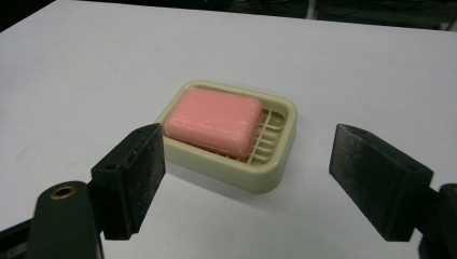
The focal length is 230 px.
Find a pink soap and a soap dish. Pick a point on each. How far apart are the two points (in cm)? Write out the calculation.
Pink soap: at (215, 117), depth ≈ 19.7 cm
Soap dish: at (252, 173), depth ≈ 17.8 cm
Gap in the image plane ≈ 5.3 cm
Depth gap = 19.7 − 17.8 = 1.9 cm
Total distance = √(gap in the image plane² + depth gap²) = √(5.3² + 1.9²) = 5.6 cm
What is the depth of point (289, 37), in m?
0.334
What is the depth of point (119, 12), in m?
0.454
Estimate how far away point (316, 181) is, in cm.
19.9
